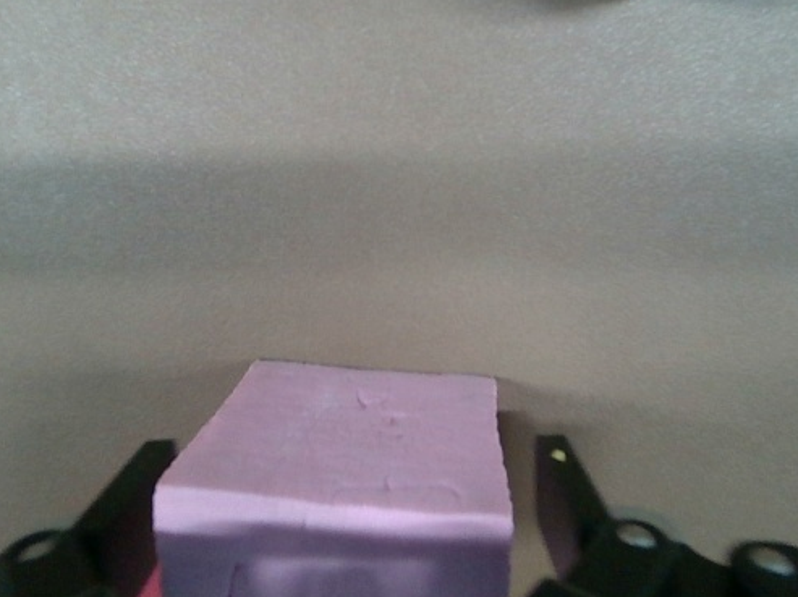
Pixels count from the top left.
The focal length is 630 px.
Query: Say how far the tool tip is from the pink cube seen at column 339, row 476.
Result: around 56 millimetres
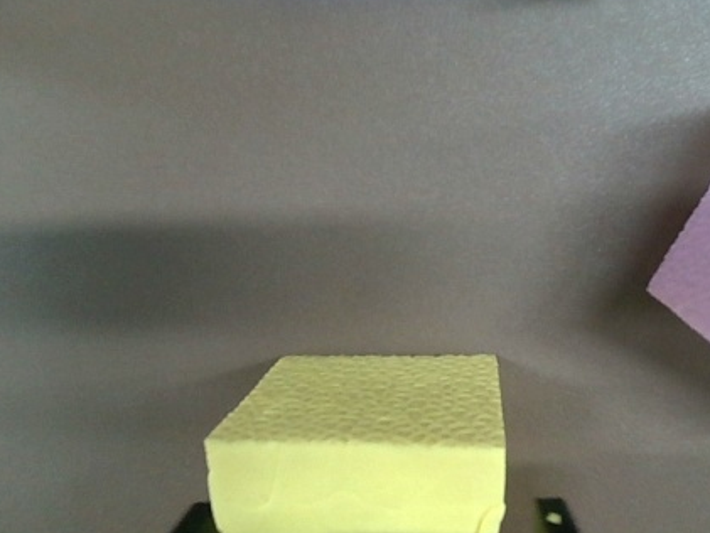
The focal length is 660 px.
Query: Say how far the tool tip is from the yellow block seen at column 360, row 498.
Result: around 44 millimetres
